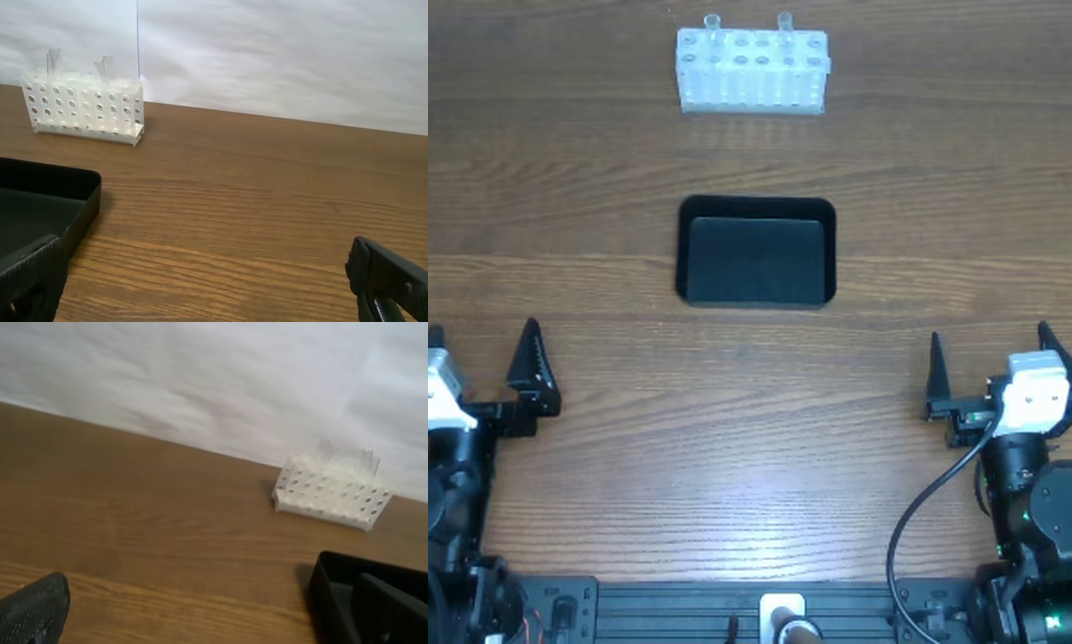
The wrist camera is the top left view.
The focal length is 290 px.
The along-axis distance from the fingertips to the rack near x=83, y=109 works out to 379 millimetres.
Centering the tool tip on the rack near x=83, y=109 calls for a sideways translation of 206 millimetres to the left.
